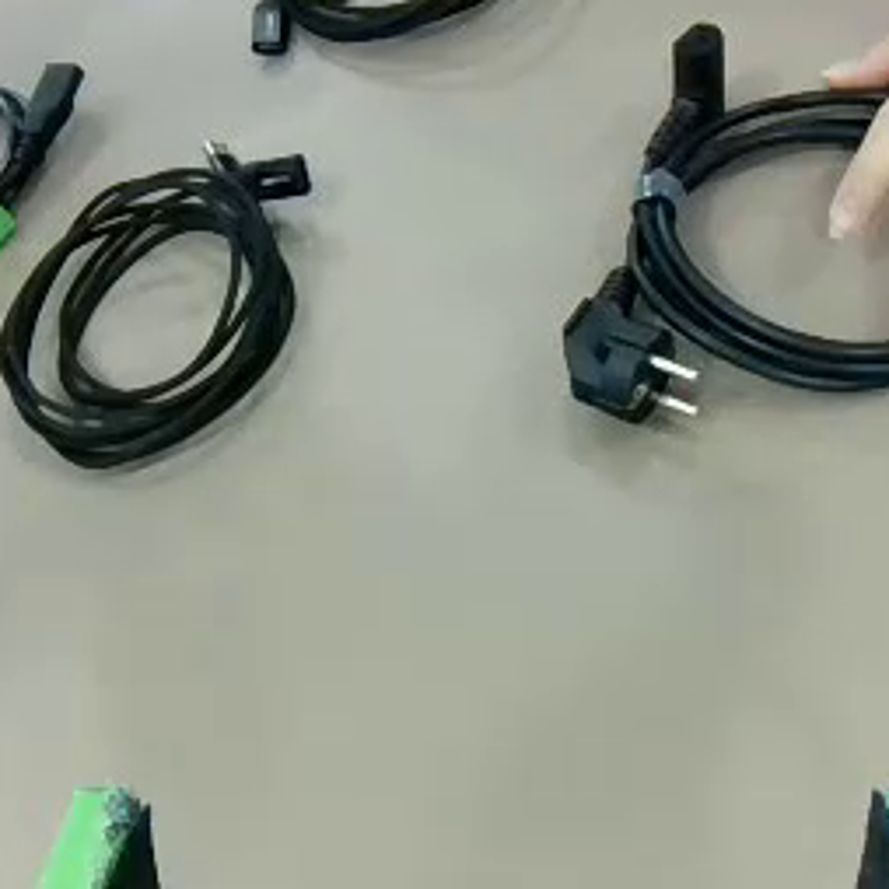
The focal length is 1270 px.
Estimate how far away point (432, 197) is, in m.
0.535
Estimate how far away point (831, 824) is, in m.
0.377
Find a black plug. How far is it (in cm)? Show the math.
Location: (624, 365)
Endpoints: (575, 398), (667, 334)
Size in the image = sqrt((667 - 575)^2 + (398 - 334)^2) = 112 px
Physical size ≈ 4.1 cm
Distance from the camera = focal length * physical size / size in the image = 1270 * 4.1 / 112 = 46.5 cm
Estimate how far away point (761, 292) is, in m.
0.469
